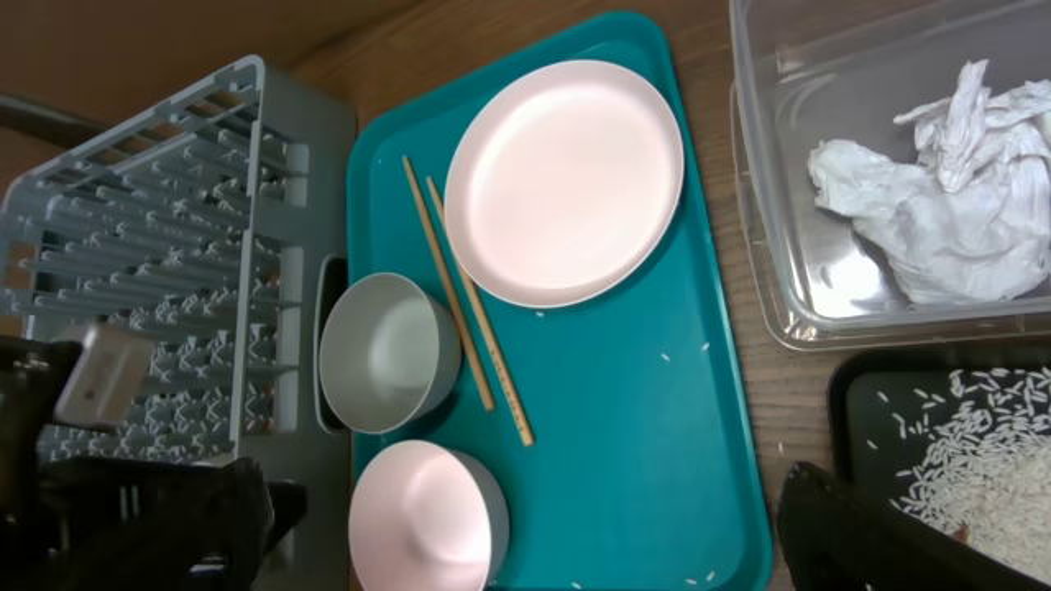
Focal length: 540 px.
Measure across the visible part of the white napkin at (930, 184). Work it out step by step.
True size ≈ 10.7 cm
Edges: (930, 104), (930, 302)
Size in pixels = 302 − 104 = 198 px
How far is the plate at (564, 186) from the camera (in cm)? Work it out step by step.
True size ≈ 18.6 cm
Edges: (477, 283), (650, 85)
Size in pixels = √((650 − 477)² + (283 − 85)²) = 263 px
Distance = focal length × true size / size in pixels = 540 × 18.6 / 263 = 38.2 cm
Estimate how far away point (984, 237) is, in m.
0.25
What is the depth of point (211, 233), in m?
0.56
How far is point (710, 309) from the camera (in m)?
0.34
